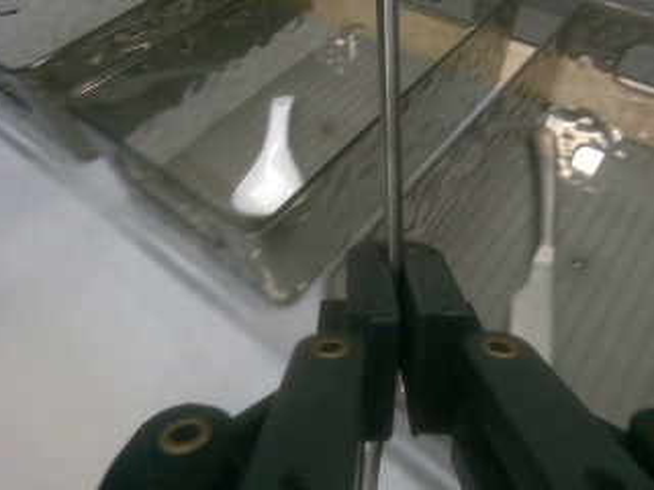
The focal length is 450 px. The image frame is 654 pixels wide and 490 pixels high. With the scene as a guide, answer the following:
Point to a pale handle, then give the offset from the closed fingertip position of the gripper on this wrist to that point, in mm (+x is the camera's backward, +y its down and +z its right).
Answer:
(546, 211), offset (-153, -27, 120)

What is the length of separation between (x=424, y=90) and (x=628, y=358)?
0.177 m

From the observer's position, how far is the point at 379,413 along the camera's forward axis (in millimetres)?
77

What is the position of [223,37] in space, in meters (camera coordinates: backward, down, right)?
(-0.309, -0.143, -0.071)

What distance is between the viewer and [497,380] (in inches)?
2.38

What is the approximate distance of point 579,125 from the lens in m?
0.309

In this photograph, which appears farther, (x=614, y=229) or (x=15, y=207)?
(x=15, y=207)

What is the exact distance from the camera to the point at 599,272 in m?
0.245

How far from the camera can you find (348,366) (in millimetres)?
64

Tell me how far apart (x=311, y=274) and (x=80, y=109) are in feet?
0.505

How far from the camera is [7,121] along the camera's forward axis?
369mm

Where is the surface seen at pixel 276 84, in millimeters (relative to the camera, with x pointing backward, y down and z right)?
(-363, -130, -40)

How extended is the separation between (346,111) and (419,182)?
16.2cm

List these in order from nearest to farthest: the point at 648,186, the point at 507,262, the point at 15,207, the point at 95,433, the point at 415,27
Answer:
the point at 95,433
the point at 507,262
the point at 648,186
the point at 15,207
the point at 415,27

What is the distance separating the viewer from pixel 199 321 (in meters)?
0.252

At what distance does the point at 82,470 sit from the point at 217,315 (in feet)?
0.309

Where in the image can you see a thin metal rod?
(389,123)

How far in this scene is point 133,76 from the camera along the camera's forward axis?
27.3cm

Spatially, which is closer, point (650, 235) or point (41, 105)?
point (650, 235)
